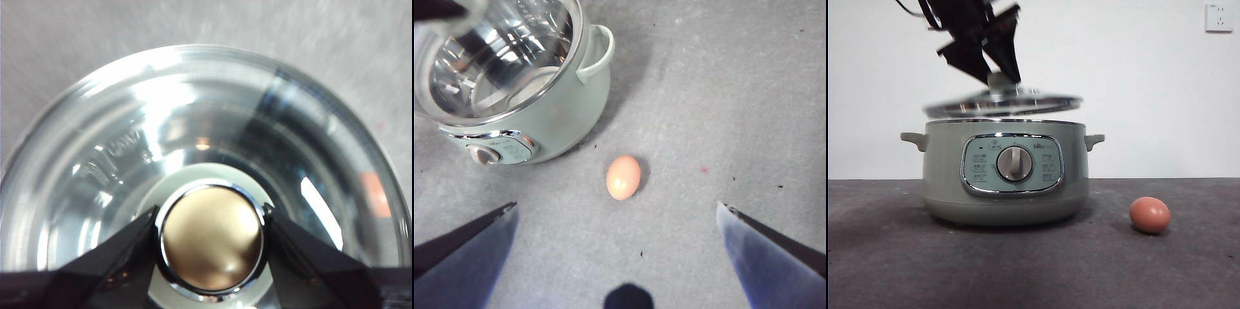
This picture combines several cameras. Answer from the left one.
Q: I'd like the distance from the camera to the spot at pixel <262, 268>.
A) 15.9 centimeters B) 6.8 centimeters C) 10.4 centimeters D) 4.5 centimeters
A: C) 10.4 centimeters
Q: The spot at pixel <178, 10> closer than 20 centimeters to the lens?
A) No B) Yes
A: A) No
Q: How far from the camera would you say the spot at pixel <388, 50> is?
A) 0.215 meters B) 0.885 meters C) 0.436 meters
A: C) 0.436 meters
